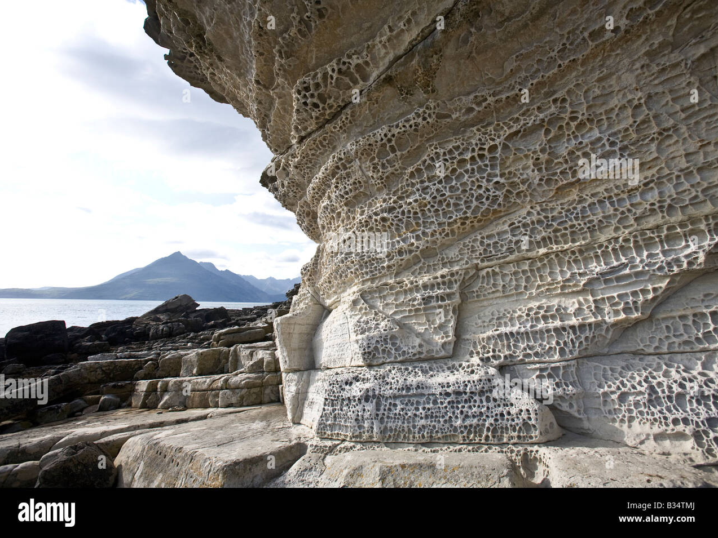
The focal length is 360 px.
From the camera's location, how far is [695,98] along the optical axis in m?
2.81

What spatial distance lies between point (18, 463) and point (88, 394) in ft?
11.8

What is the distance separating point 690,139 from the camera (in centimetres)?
282

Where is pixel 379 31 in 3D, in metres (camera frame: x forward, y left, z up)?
(3.70, -0.21, 2.44)

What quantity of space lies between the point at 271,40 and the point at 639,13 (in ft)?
11.2

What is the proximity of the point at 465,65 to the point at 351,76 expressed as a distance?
1.22 metres

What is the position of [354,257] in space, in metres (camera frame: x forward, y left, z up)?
(4.32, 0.05, 0.13)

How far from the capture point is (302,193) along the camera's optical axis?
5.34 meters

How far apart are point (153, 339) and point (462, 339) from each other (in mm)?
17509

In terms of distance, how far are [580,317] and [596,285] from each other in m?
0.30

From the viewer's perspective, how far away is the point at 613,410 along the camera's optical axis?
2.87 m

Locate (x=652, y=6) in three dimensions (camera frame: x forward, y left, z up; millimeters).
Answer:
(2880, -2337, 2091)

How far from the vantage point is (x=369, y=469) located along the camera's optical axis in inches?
112

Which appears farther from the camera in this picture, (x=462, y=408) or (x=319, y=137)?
(x=319, y=137)

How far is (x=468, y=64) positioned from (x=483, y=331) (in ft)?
8.67

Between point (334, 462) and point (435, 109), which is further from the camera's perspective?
point (435, 109)

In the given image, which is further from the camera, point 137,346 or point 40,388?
point 137,346

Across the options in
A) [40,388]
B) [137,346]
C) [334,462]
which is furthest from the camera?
[137,346]

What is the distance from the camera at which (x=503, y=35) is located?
134 inches

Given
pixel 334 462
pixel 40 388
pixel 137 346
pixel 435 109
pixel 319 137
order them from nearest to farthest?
pixel 334 462 < pixel 435 109 < pixel 319 137 < pixel 40 388 < pixel 137 346

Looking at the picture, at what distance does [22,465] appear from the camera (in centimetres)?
416

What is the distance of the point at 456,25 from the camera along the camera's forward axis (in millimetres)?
3356

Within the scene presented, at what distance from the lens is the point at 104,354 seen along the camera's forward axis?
39.9 ft
